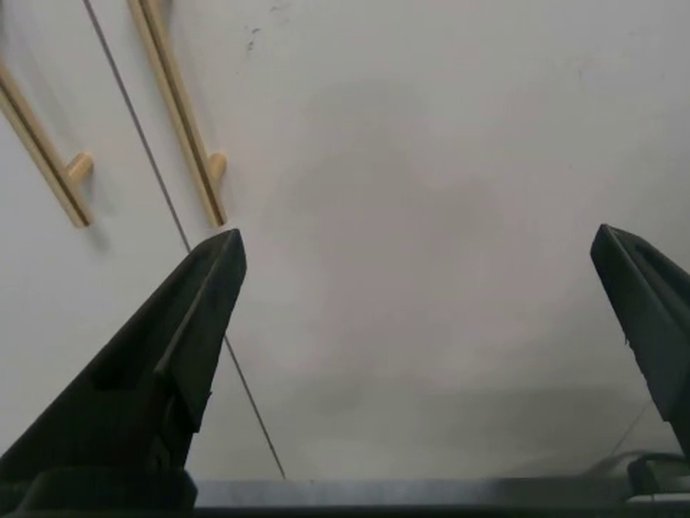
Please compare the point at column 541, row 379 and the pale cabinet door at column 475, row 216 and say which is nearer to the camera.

the pale cabinet door at column 475, row 216

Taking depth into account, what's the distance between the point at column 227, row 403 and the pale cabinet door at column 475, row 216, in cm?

31.2 centimeters

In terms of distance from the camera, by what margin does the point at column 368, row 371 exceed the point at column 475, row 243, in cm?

11.5 centimeters

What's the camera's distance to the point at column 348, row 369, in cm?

39.5 centimeters

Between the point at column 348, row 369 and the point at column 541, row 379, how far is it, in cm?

16.8 centimeters

